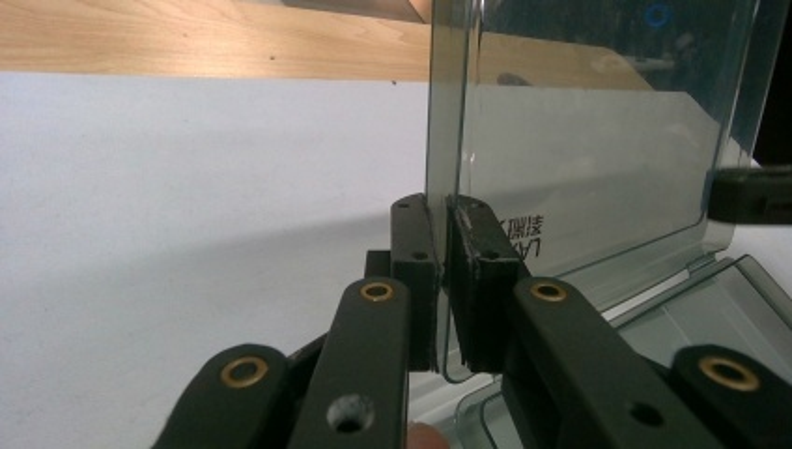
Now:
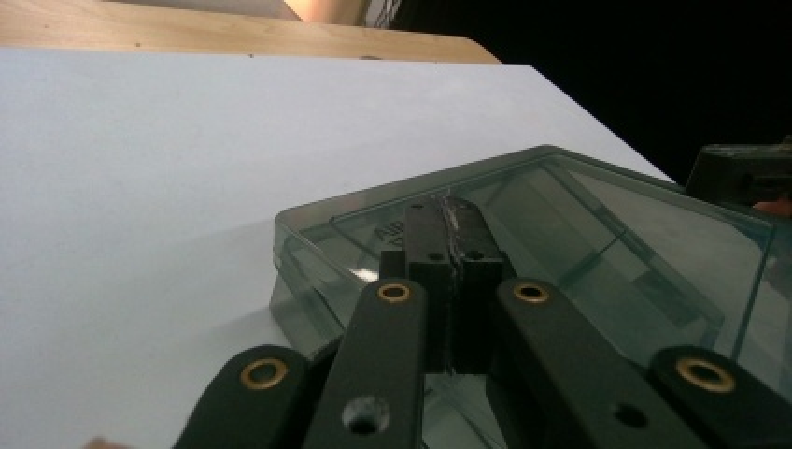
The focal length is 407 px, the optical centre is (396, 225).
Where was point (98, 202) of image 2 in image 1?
[233, 299]
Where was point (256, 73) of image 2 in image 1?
[399, 107]
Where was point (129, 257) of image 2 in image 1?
hidden
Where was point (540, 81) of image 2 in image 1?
[697, 112]
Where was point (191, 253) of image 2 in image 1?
hidden
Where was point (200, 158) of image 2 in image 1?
[342, 231]
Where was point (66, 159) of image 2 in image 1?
[202, 234]
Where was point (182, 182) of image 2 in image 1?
[322, 269]
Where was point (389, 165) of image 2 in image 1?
hidden
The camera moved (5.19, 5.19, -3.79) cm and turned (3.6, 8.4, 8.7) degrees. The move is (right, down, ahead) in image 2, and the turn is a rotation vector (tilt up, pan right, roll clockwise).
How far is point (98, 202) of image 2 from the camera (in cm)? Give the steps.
Match in image 1: (233, 299)
Lens distortion: small
Corrected for the turn = (233, 299) rotated by (-3.6, -8.4, -8.7) degrees = (172, 363)
Shift in y = 363 - 202 = 161 px
Pixels from centre = 363 - 225 = 138 px
Depth = (focal length · move down - pixels from centre · move ahead) / shift = (407 · 5.19 - 138 · (-3.79)) / 161 = (2112.33 - (-523.02)) / 161 = 2635.35 / 161 = 16.4 cm
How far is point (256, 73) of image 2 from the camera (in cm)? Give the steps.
Match in image 1: (399, 107)
Lens distortion: small
Corrected for the turn = (399, 107) rotated by (-3.6, -8.4, -8.7) degrees = (324, 138)
Shift in x = 324 - 256 = 68 px
Pixels from centre = 324 - 396 = -72 px
Depth = (focal length · move right - pixels from centre · move ahead) / shift = (407 · 5.19 - (-72) · (-3.79)) / 68 = (2112.33 - 272.88) / 68 = 1839.45 / 68 = 27.1 cm
